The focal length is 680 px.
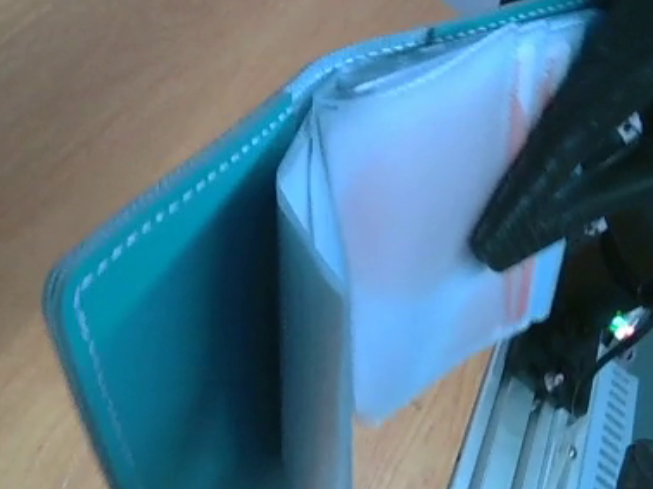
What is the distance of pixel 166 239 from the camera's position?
98 millimetres

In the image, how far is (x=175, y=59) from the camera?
18.83 inches

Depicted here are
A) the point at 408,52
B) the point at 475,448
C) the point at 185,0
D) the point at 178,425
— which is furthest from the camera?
the point at 185,0

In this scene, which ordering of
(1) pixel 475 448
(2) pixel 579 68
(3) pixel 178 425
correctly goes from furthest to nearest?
(1) pixel 475 448 > (2) pixel 579 68 > (3) pixel 178 425

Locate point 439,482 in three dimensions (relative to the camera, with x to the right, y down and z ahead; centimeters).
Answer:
(7.0, 14.7, 42.2)

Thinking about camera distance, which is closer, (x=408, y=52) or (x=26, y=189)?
(x=408, y=52)

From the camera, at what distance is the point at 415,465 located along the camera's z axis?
1.374 feet

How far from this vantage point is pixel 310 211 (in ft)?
0.384

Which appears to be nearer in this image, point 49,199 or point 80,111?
point 49,199

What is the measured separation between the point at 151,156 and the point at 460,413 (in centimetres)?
26.4

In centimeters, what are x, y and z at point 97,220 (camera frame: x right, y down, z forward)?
(-13.3, -1.4, 38.6)

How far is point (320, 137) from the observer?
119mm

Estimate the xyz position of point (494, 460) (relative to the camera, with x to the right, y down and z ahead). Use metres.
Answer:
(0.110, 0.142, 0.451)

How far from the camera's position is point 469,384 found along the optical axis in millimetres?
473

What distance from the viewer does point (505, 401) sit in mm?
481

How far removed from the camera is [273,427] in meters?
0.152

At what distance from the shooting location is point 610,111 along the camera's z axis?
15.1cm

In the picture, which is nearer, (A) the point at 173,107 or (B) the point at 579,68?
(B) the point at 579,68

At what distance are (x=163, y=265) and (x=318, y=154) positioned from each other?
0.118 feet

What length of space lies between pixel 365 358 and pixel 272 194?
2.18 inches

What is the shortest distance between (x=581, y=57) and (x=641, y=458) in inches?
3.86

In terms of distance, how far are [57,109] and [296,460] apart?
0.338 meters

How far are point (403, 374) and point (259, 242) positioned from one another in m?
0.067
